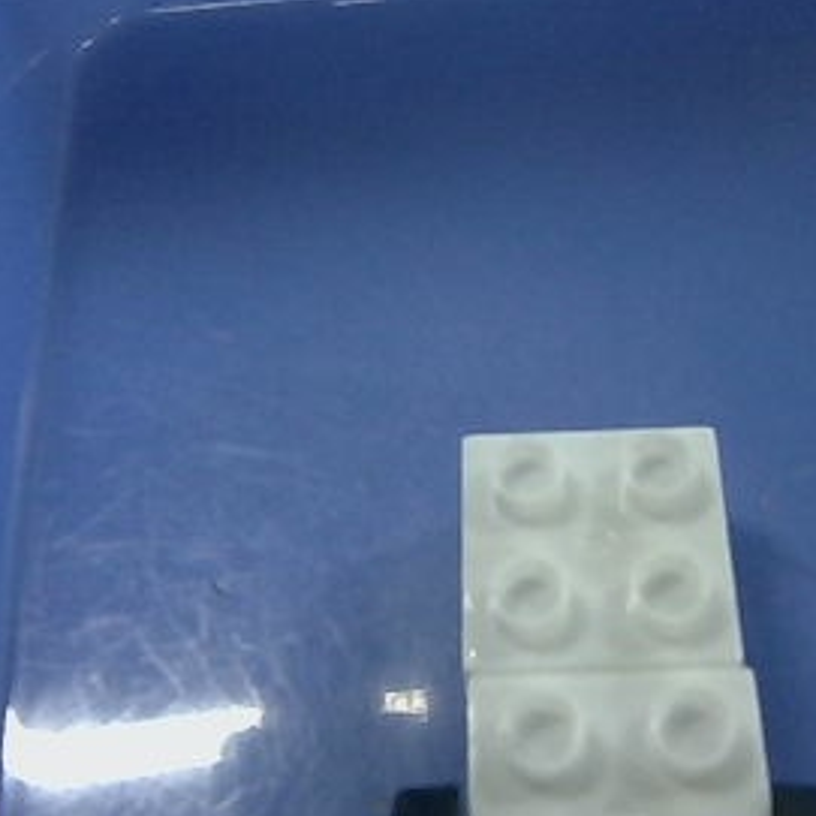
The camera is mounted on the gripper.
Prompt: the white block near [597, 564], width
Measure in meters. A rough figure will do.
Response: Approximately 0.03 meters.

Prompt: Camera distance of the white block near [597, 564]? Measure in meters. A rough figure will do.
Response: Approximately 0.17 meters.

